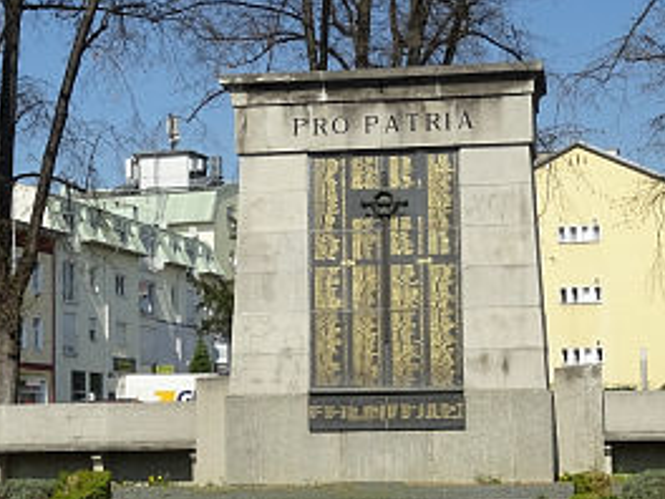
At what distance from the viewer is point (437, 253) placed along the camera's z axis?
67.1 feet

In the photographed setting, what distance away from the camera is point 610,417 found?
70.1 ft

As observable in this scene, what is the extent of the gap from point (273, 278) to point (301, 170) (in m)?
1.42

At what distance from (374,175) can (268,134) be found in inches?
57.2

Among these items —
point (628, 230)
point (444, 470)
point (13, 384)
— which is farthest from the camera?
point (628, 230)

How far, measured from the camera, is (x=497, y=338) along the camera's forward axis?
20104 mm

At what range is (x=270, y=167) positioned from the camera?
20941mm

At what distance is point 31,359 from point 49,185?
49481 mm

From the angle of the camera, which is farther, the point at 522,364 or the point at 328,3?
the point at 328,3

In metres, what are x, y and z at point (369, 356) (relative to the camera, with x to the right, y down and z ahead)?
(0.45, 1.33, 20.31)

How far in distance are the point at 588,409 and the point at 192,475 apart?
5203 millimetres

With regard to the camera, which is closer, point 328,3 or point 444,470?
point 444,470

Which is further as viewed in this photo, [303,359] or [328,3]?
[328,3]

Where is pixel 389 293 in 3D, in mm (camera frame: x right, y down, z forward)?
(706, 549, 20419)

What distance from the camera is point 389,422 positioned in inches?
791

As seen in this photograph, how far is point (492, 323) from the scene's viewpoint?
20127 mm

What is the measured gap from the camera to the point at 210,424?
20690 mm

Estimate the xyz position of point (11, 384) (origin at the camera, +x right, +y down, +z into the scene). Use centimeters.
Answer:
(-474, 199, 2434)

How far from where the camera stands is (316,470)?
20.2m

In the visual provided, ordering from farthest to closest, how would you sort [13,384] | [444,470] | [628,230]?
[628,230] → [13,384] → [444,470]

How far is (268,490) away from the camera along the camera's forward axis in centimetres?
1951

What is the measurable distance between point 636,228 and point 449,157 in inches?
2000

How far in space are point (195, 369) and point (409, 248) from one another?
55820 millimetres
